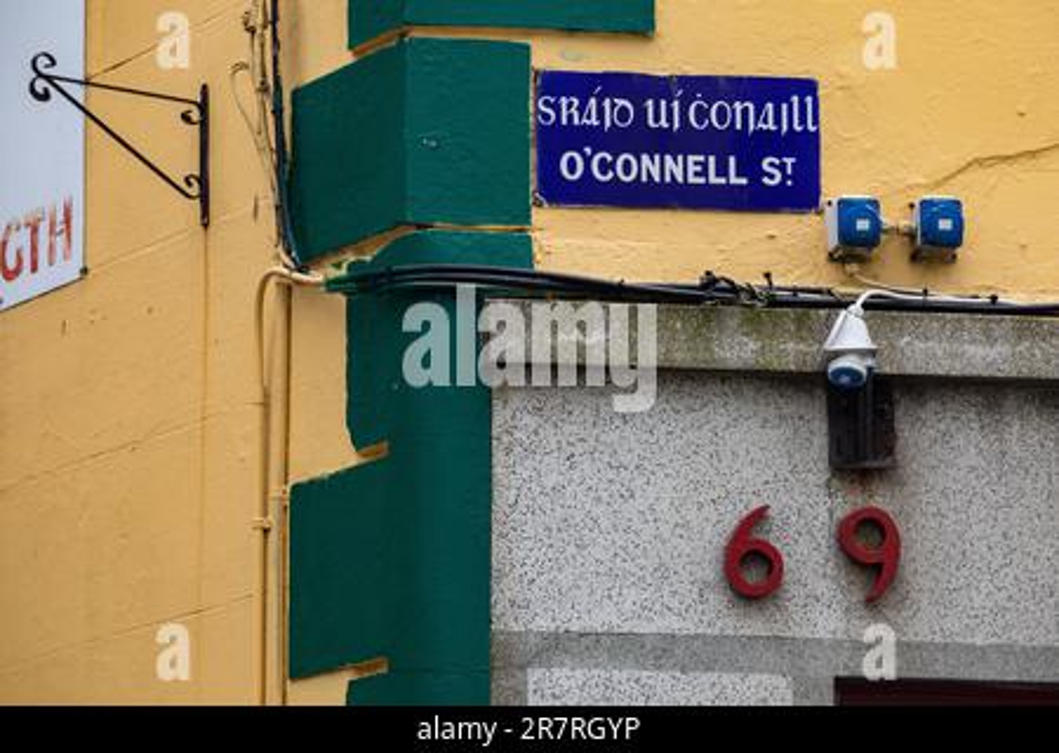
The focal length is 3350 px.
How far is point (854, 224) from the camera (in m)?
12.30
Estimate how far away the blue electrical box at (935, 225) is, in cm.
1236.7
